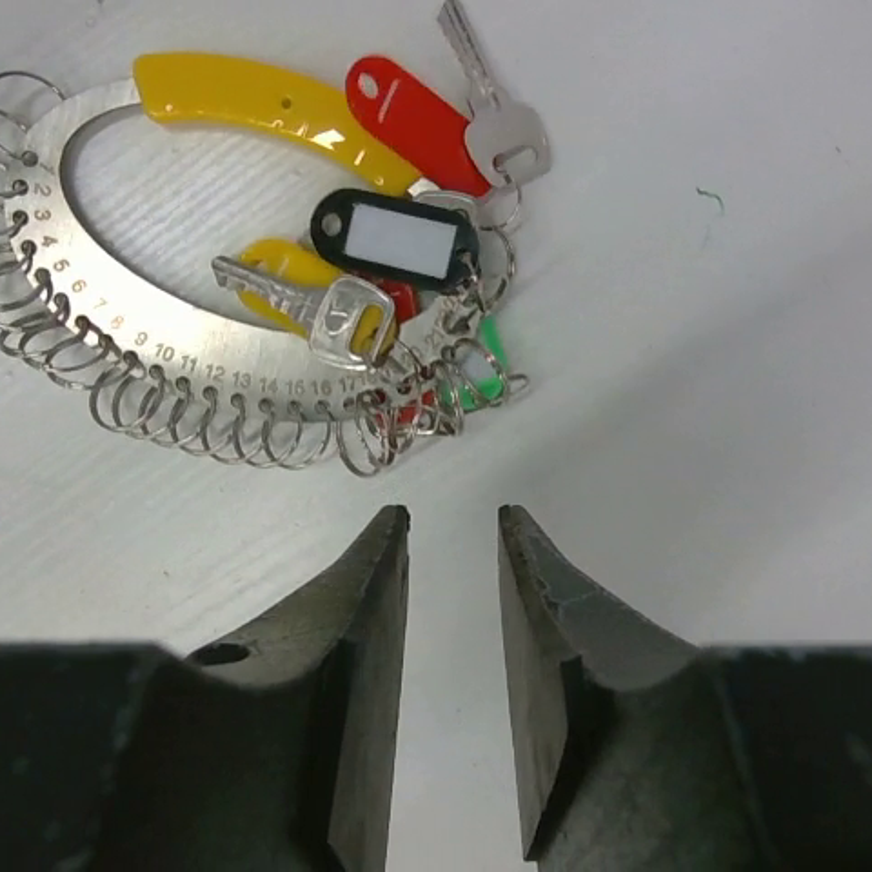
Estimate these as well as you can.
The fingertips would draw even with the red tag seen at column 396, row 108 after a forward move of 108 millimetres.
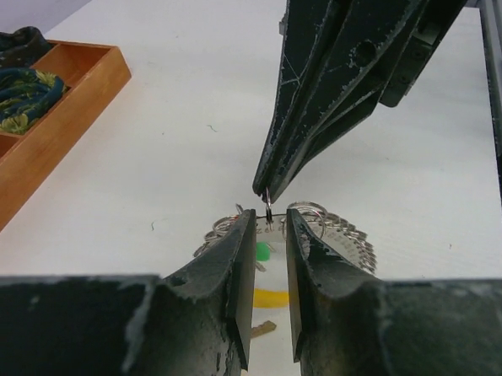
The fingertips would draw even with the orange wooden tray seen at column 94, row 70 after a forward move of 267 millimetres.
